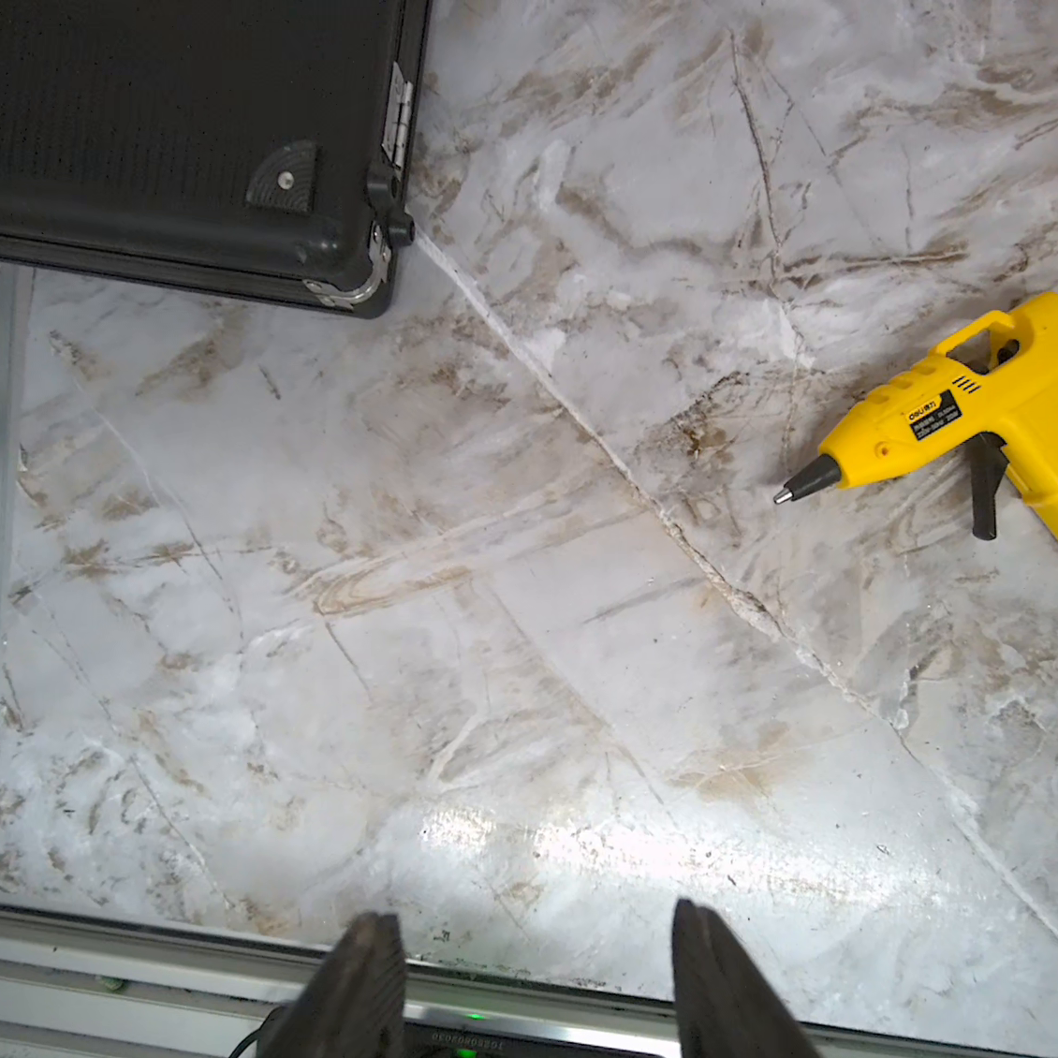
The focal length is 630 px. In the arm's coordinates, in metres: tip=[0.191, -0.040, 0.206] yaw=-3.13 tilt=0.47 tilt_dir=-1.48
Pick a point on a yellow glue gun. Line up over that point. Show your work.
Yellow glue gun: pixel (1010, 404)
Where the gripper would land: (558, 700)
Offset right in the picture ≈ 0.182 m
Offset up in the picture ≈ 0.119 m
Picture right, in the arm's axes = (cos(yaw), sin(yaw)) = (cos(-3.13), sin(-3.13)) = (-1.000, -0.012)
Picture up, in the arm's axes = (-sin(yaw), cos(yaw)) = (0.012, -1.000)
Move = offset right * picture right + offset up * picture up = 0.182 * (-1.000, -0.012) + 0.119 * (0.012, -1.000) = (-0.181, -0.121) m
Goal = tip + move = (0.191, -0.040) + (-0.181, -0.121) = (0.010, -0.161) m
Distance to move = sqrt((-0.181)^2 + (-0.121)^2) = 0.218 m
Already lined up (within 0.02 m)? 0.218 >= 0.02, so no
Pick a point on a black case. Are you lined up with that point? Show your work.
Black case: pixel (180, 142)
Where the gripper would land: (558, 700)
Offset right in the picture ≈ -0.143 m
Offset up in the picture ≈ 0.209 m
Picture right, in the arm's axes = (cos(yaw), sin(yaw)) = (cos(-3.13), sin(-3.13)) = (-1.000, -0.012)
Picture up, in the arm's axes = (-sin(yaw), cos(yaw)) = (0.012, -1.000)
Move = offset right * picture right + offset up * picture up = -0.143 * (-1.000, -0.012) + 0.209 * (0.012, -1.000) = (0.146, -0.207) m
Goal = tip + move = (0.191, -0.040) + (0.146, -0.207) = (0.337, -0.247) m
Distance to move = sqrt(0.146^2 + (-0.207)^2) = 0.253 m
Lined up (within 0.02 m)? 0.253 >= 0.02, so no
